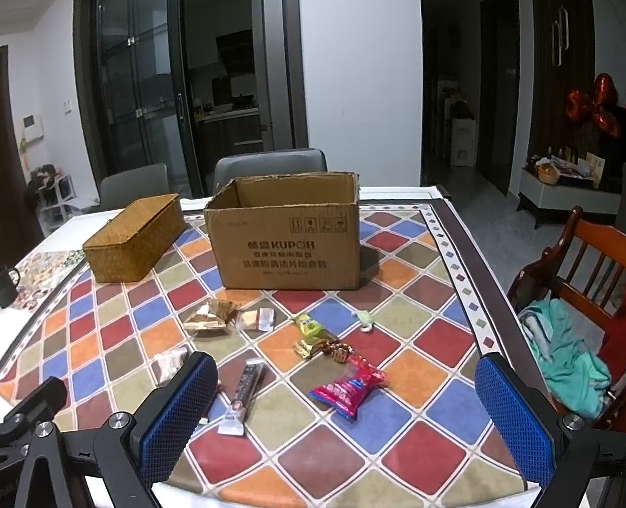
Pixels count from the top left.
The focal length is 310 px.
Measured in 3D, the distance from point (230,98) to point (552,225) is 3.82 m.
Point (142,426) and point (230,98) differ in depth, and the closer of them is point (142,426).
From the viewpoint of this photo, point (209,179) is 3.49 m away.
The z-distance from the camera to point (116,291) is 0.56 m.
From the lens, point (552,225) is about 2.02 m away.
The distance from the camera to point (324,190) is 0.56 m.
